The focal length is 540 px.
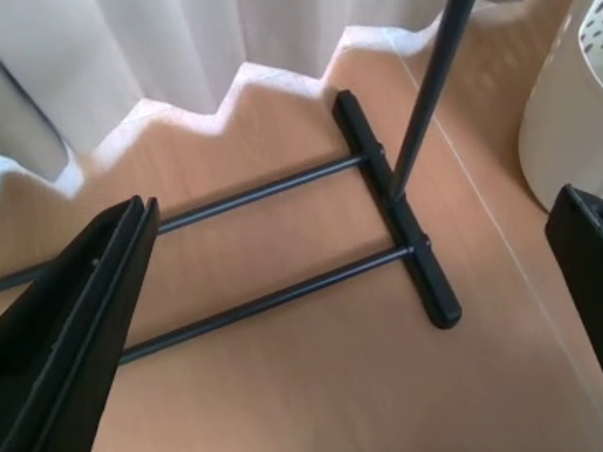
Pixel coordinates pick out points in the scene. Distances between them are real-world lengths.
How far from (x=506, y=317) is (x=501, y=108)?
36.9cm

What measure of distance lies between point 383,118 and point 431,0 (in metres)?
0.202

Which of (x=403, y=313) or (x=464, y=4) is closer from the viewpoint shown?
(x=464, y=4)

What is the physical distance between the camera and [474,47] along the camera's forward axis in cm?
98.5

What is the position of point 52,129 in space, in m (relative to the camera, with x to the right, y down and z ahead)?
(-0.351, -0.136, 0.771)

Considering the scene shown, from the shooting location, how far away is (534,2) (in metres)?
1.029

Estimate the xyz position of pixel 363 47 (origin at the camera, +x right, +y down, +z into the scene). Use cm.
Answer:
(11.2, -32.2, 97.8)

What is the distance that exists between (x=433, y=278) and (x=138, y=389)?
0.440 m

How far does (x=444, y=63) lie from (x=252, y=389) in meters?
0.485

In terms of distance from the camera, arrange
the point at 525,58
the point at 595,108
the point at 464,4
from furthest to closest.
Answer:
the point at 525,58 → the point at 595,108 → the point at 464,4

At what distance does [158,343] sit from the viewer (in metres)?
0.757

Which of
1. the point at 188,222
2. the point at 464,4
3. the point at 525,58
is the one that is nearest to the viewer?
the point at 464,4

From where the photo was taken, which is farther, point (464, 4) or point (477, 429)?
point (477, 429)

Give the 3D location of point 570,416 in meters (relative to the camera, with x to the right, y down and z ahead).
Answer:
(0.365, 0.259, 0.722)

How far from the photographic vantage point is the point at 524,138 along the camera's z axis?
2.744 feet

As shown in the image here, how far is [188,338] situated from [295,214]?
247 millimetres

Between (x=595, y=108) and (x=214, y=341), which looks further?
(x=214, y=341)

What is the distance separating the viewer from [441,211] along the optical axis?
0.849m

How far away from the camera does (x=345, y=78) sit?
954 mm

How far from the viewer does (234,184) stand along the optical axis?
2.870 ft

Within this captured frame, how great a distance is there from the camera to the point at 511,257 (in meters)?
0.816

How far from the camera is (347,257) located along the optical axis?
0.820 meters

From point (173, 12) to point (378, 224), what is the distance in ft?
1.362
